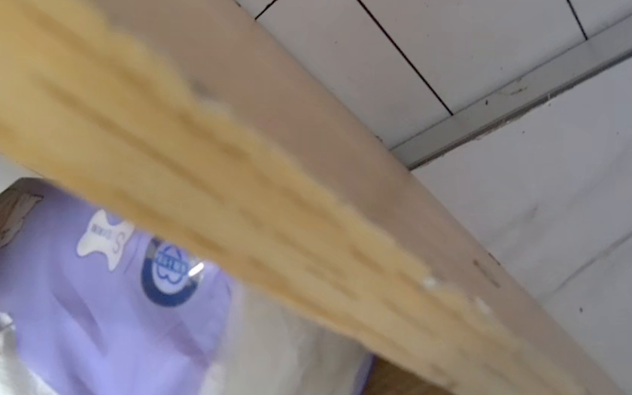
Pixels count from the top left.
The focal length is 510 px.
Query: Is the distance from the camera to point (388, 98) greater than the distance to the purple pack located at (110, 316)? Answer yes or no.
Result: Yes.
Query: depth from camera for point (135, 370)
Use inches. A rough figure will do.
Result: 4 in from the camera.
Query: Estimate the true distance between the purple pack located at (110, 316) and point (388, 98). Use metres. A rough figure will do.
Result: 0.29 m
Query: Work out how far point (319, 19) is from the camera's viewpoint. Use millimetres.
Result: Somewhere near 323 mm.
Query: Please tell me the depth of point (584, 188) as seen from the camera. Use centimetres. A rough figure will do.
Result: Looks like 31 cm.
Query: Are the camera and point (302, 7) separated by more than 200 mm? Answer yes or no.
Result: Yes.
